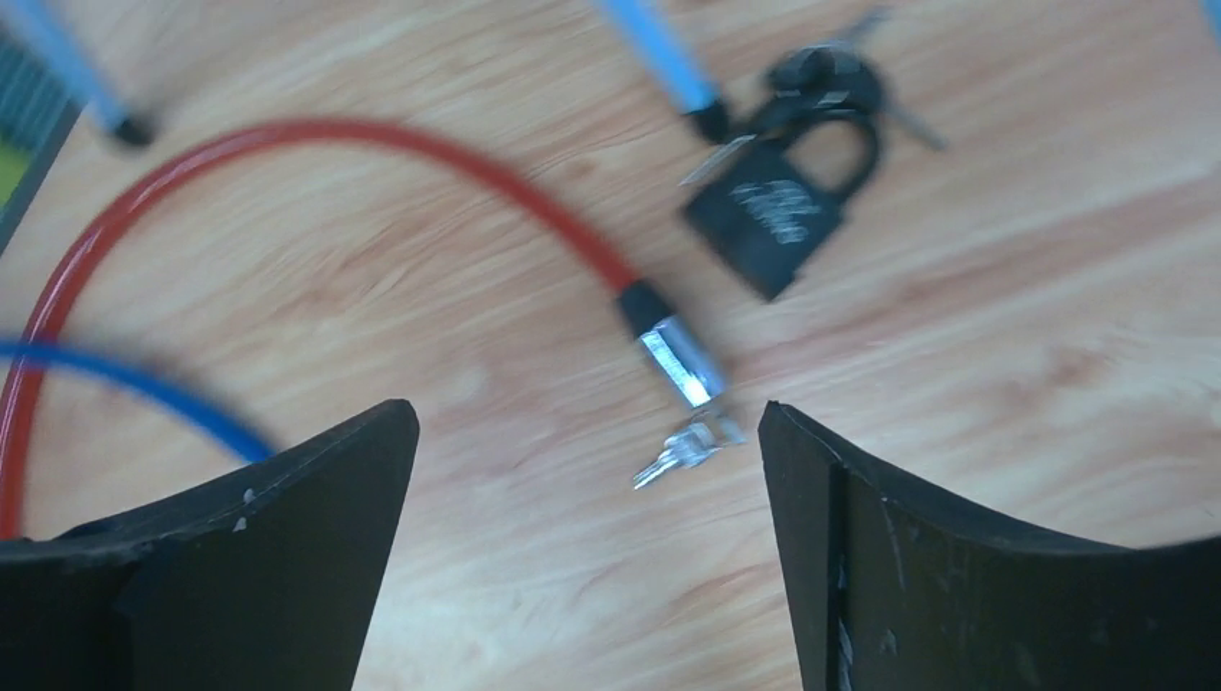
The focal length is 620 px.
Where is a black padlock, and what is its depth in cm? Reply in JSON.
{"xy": [760, 212], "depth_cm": 25.4}
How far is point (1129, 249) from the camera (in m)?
0.26
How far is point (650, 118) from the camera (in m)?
0.29
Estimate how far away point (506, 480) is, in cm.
29.9
